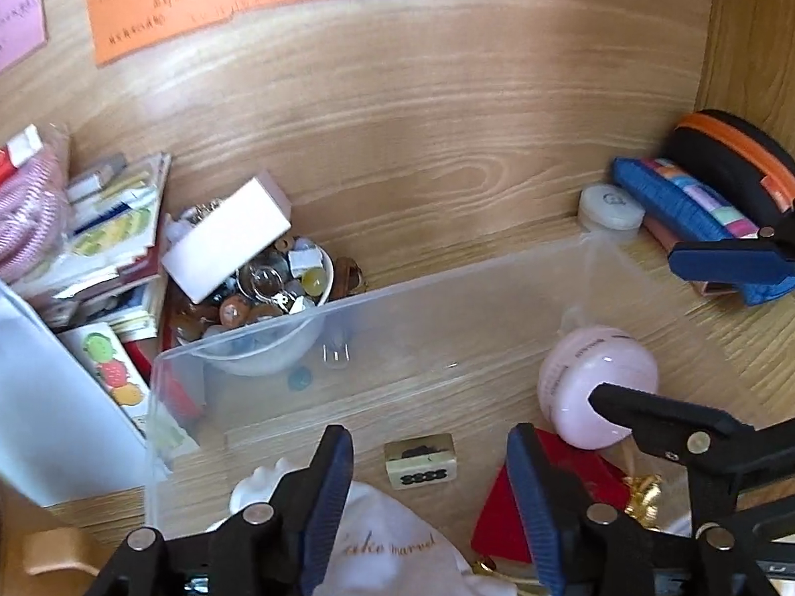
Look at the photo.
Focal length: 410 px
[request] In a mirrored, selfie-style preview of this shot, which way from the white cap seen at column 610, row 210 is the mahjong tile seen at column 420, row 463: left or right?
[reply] right
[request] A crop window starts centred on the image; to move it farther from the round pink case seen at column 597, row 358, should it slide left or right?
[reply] left
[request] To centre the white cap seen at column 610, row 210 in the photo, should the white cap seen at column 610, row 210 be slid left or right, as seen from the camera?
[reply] left
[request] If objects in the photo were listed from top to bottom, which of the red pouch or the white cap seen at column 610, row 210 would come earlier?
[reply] the white cap
